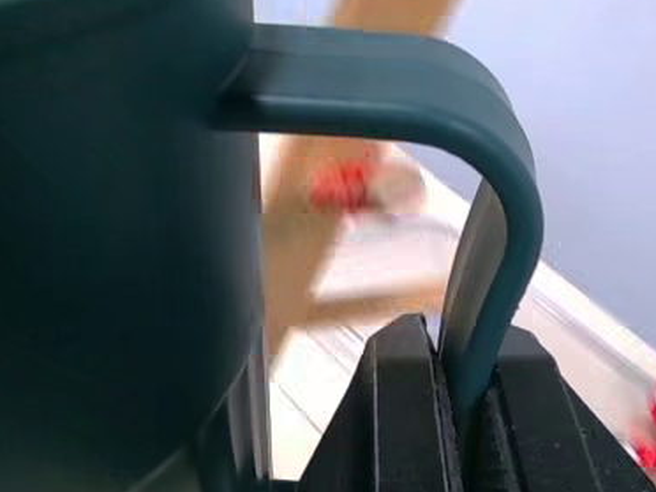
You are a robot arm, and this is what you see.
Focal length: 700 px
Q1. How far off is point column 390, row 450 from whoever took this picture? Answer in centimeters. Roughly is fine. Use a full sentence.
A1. Seen from the camera, point column 390, row 450 lies at a depth of 6 centimeters.

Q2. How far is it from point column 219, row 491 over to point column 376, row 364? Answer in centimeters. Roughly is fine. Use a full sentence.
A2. The distance of point column 219, row 491 from point column 376, row 364 is about 3 centimeters.

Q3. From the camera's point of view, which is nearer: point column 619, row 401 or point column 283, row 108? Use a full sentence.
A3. Depth-wise, of point column 619, row 401 and point column 283, row 108, the nearer is point column 283, row 108.

